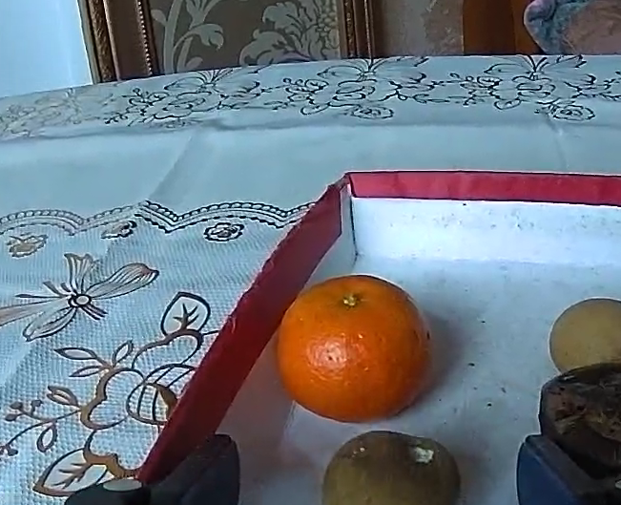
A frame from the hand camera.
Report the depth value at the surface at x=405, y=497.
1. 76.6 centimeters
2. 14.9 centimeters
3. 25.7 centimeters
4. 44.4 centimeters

2

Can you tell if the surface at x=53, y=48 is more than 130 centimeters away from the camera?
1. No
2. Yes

1

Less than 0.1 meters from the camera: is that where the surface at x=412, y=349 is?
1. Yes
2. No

2

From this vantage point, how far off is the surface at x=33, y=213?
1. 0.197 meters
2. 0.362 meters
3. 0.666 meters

2

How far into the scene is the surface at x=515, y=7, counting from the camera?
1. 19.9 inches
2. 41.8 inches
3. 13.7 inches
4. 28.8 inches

2

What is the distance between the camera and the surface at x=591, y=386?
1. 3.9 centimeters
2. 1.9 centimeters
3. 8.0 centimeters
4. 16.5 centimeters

4

